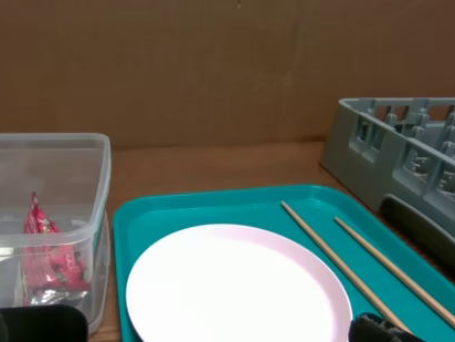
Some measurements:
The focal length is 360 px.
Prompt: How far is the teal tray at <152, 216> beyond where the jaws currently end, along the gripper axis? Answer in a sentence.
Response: Along the tool axis, the teal tray at <152, 216> sits beyond the tool tip by 12.1 in.

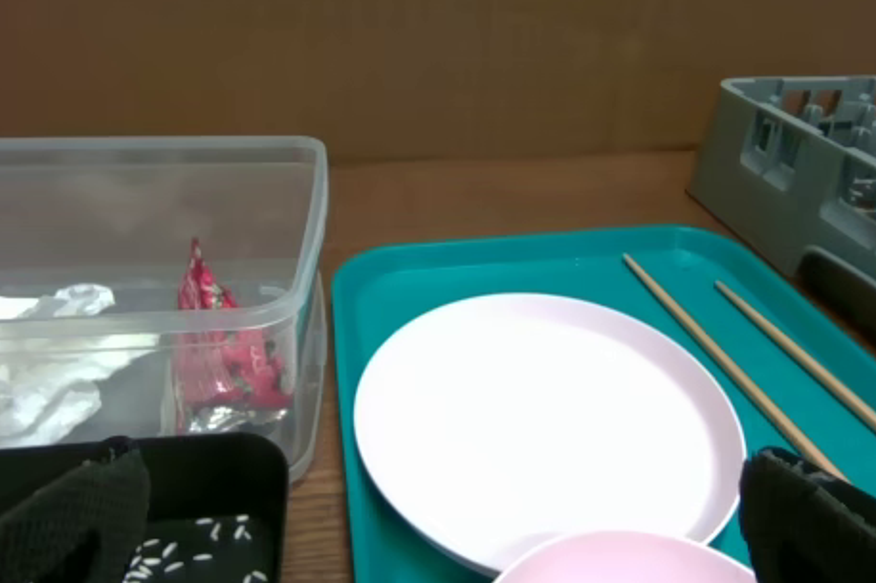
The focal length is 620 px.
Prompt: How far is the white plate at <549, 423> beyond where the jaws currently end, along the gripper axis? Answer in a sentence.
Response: Along the tool axis, the white plate at <549, 423> sits beyond the tool tip by 6.9 in.

